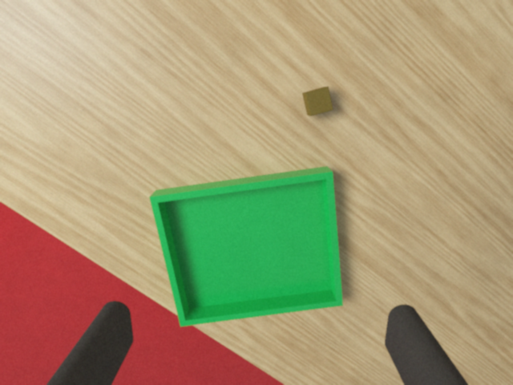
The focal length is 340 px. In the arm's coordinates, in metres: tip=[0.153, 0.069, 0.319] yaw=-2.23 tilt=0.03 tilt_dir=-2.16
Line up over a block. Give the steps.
Block: pixel (317, 101)
Where the gripper would land: (252, 148)
Gap right in the picture ≈ 0.063 m
Gap up in the picture ≈ 0.050 m
Picture right, in the arm's axes = (cos(yaw), sin(yaw)) = (cos(-2.23), sin(-2.23)) = (-0.612, -0.790)
Picture up, in the arm's axes = (-sin(yaw), cos(yaw)) = (0.790, -0.612)
Move = gap right × picture right + gap up × picture up = 0.063 × (-0.612, -0.790) + 0.050 × (0.790, -0.612) = (0.001, -0.080) m
New position = tip + move = (0.153, 0.069) + (0.001, -0.080) = (0.154, -0.011) m
Length of the move = √(0.001² + (-0.080)²) = 0.080 m
Lined up before moving (within 0.02 m)? 0.080 ≥ 0.02, so no
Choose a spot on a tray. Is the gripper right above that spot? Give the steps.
Tray: pixel (250, 245)
Where the gripper would land: (252, 148)
Gap right in the picture ≈ -0.004 m
Gap up in the picture ≈ -0.116 m
Picture right, in the arm's axes = (cos(yaw), sin(yaw)) = (cos(-2.23), sin(-2.23)) = (-0.612, -0.790)
Picture up, in the arm's axes = (-sin(yaw), cos(yaw)) = (0.790, -0.612)
Move = gap right × picture right + gap up × picture up = -0.004 × (-0.612, -0.790) + (-0.116) × (0.790, -0.612) = (-0.089, 0.074) m
New position = tip + move = (0.153, 0.069) + (-0.089, 0.074) = (0.064, 0.143) m
Length of the move = √((-0.089)² + 0.074²) = 0.116 m
Lined up (within 0.02 m)? 0.116 ≥ 0.02, so no
